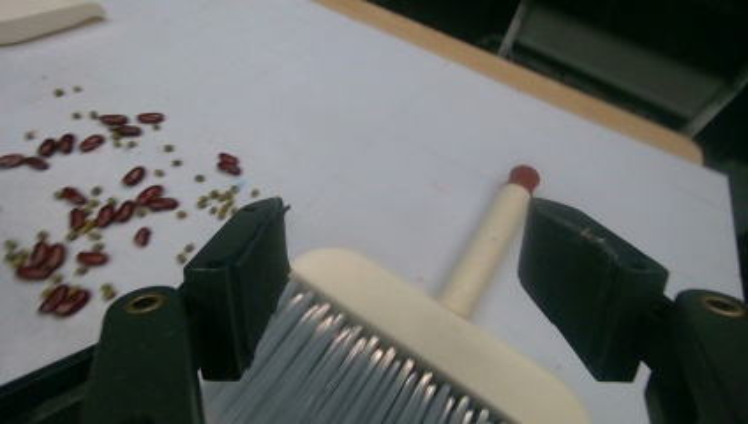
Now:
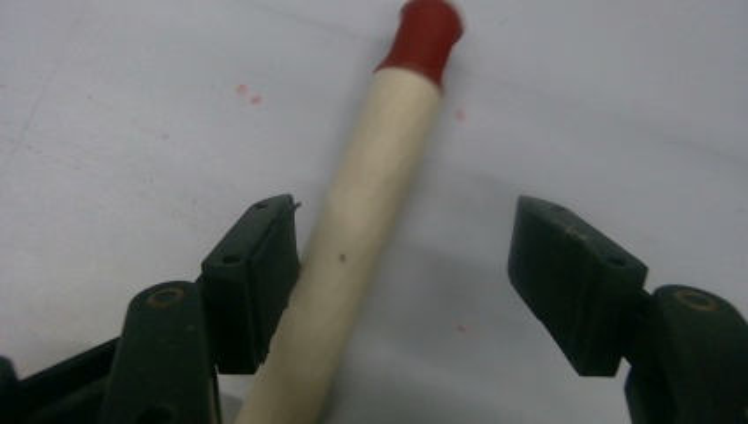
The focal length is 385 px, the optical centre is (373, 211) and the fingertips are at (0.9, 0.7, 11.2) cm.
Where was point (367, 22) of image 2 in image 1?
[491, 174]
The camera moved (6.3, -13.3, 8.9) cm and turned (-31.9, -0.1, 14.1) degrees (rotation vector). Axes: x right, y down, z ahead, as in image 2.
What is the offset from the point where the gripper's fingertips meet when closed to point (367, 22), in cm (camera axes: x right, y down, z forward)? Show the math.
Same point in image 1: (491, 174)
Lens distortion: small
Corrected for the turn = (491, 174) rotated by (31.9, 0.1, -14.1) degrees = (477, -122)
Shift in y = -122 − 22 = -144 px
Pixels from centre = -122 − 211 = -333 px
Depth = (focal length × move down − pixels from centre × move ahead) ÷ shift = (385 × (-13.3) − (-333) × 8.9) ÷ (-144) = (-5120.5 − (-2963.7)) ÷ (-144) = -2156.8 ÷ (-144) = 15.0 cm
Right of the camera = (x − centre x) × depth ÷ focal length = (367 − 373) × 15.0 ÷ 385 = -0.2 cm
Down from the camera = (y − centre y) × depth ÷ focal length = (22 − 211) × 15.0 ÷ 385 = -7.4 cm
From the fingertips = (right, down, depth) − fingertips = (-0.2, -7.4, 15.0) − (0.9, 0.7, 11.2) = (-1.1, -8.1, 3.8) cm
Between the fingers? no
